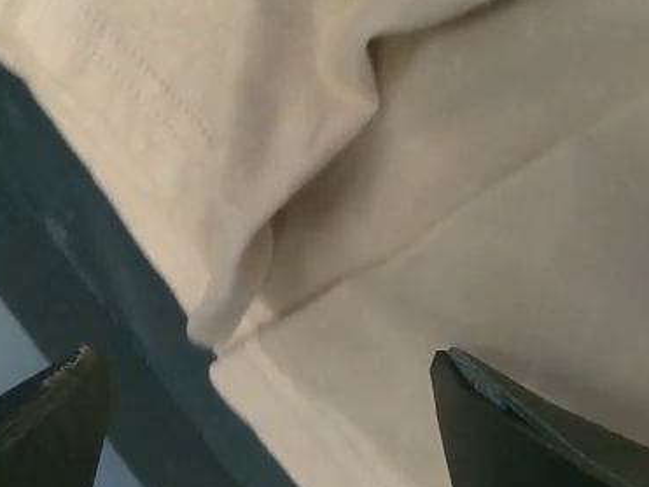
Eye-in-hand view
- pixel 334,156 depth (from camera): 16 centimetres
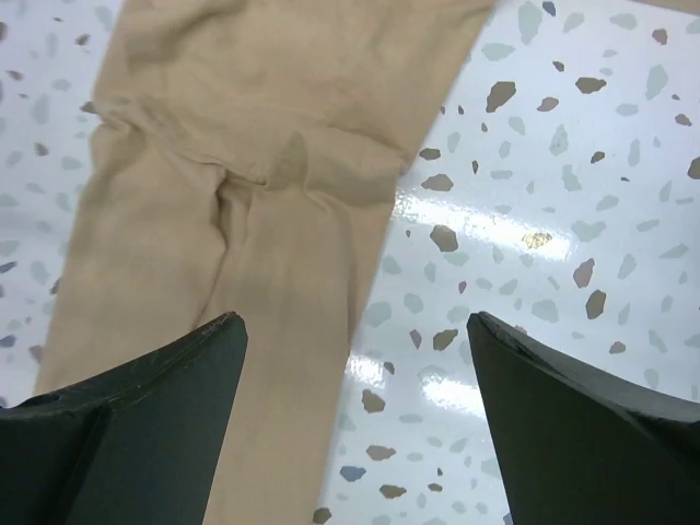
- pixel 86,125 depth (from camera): 31 centimetres
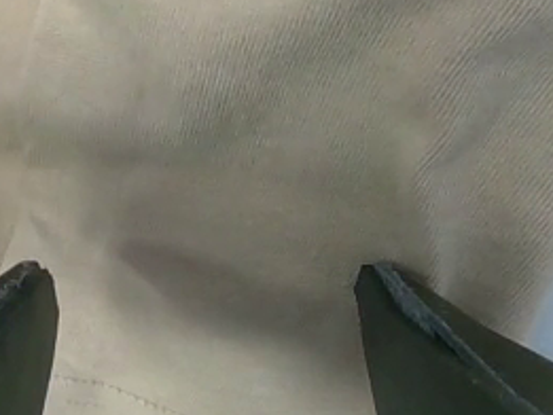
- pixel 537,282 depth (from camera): 14 centimetres
